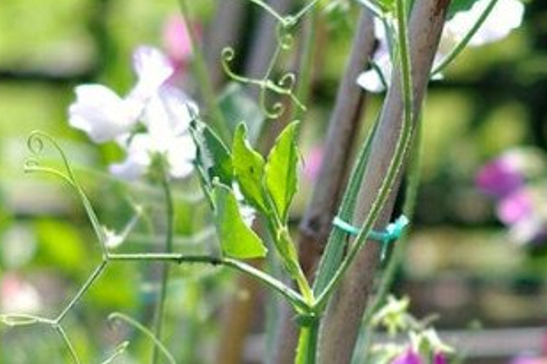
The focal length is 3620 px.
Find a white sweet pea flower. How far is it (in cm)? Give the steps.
Pixel: (138, 119)
Opposite edges: (82, 82), (193, 152)
Span in the image = √((193 - 82)² + (152 - 82)²) = 131 px
True span ≈ 4.9 cm
Depth = focal length · true span / span in the image = 3620 · 4.9 / 131 = 135.4 cm
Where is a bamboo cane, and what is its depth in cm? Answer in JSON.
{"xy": [362, 273], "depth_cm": 123.6}
